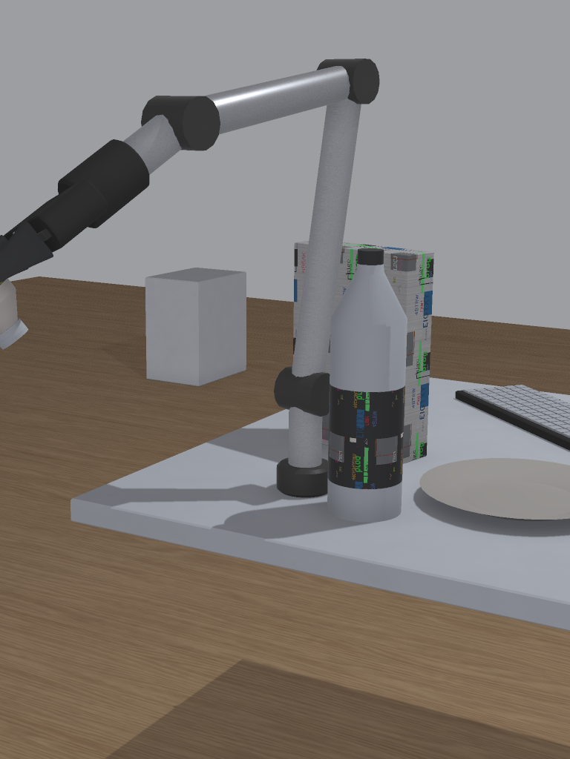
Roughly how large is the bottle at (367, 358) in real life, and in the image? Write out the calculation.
True span: about 31.5 cm
Edge pixels: (365, 522), (370, 248)
Apparent span = sqrt((370 - 365)^2 + (522 - 248)^2) = 274 px
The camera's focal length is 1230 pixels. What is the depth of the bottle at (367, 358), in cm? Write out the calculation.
Depth = focal length * true span / apparent span = 1230 * 31.5 / 274 = 141.4 cm
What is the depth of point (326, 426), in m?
1.734
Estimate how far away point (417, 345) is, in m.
1.635
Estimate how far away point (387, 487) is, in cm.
142.0
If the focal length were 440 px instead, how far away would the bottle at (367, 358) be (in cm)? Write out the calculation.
Depth = focal length * true span / apparent span = 440 * 31.5 / 274 = 50.6 cm
